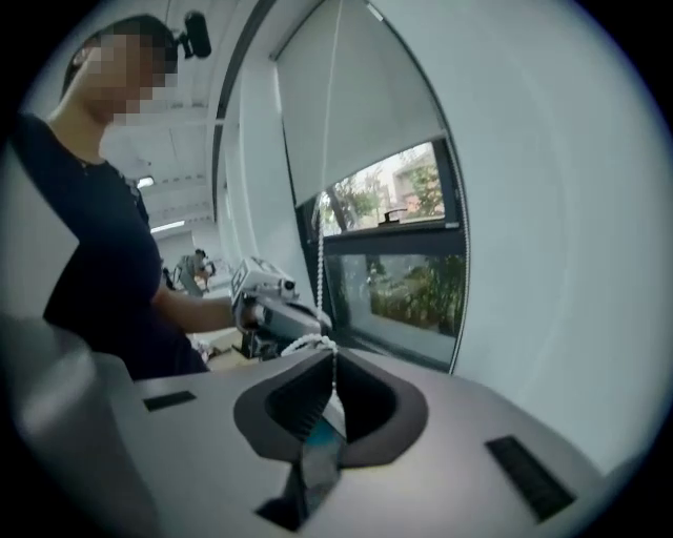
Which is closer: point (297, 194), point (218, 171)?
point (297, 194)

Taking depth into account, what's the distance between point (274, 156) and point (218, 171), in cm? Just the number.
258.5

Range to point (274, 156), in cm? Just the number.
69.6

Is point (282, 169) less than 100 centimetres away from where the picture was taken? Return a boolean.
true

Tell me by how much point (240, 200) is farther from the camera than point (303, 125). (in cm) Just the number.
75.3

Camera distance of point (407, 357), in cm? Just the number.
69.9

